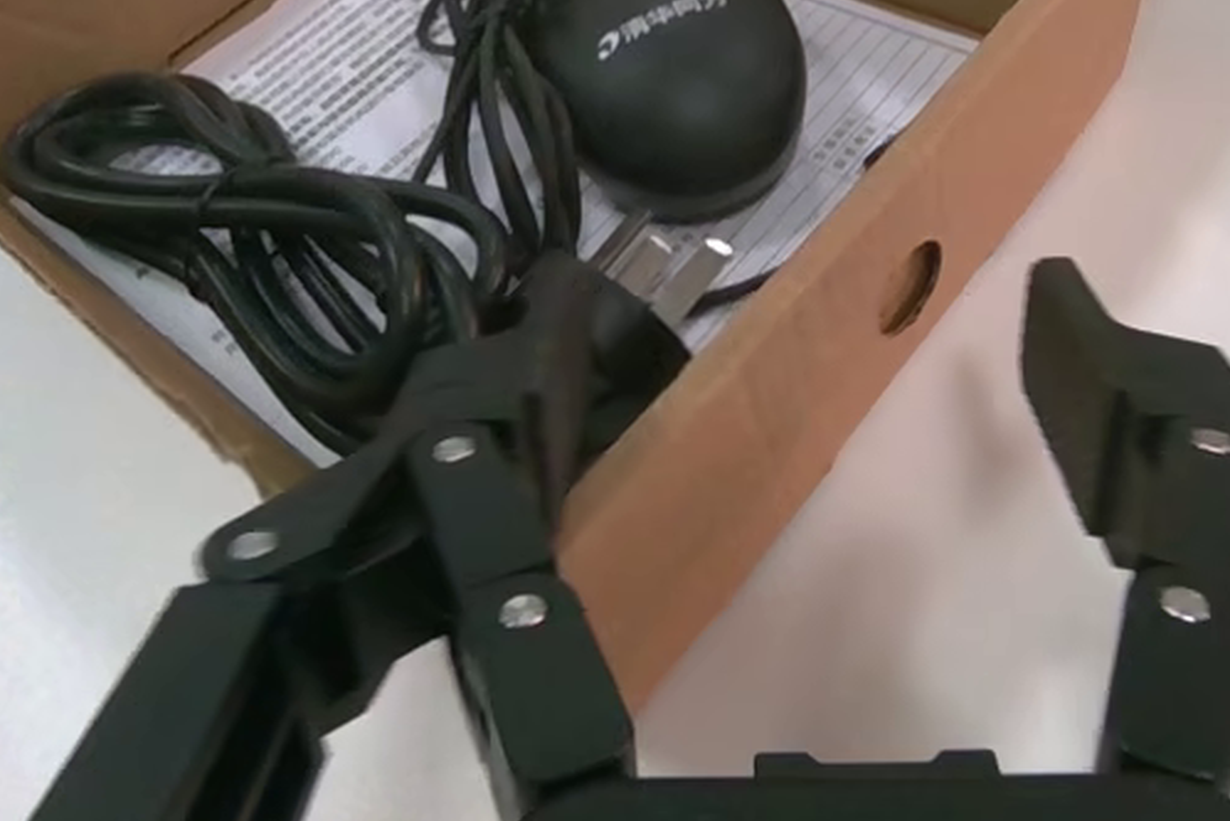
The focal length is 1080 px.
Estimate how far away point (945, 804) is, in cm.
7.1
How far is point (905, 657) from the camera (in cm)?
19.4
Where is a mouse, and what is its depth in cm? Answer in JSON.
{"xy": [656, 28], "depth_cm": 23.7}
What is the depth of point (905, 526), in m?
0.208
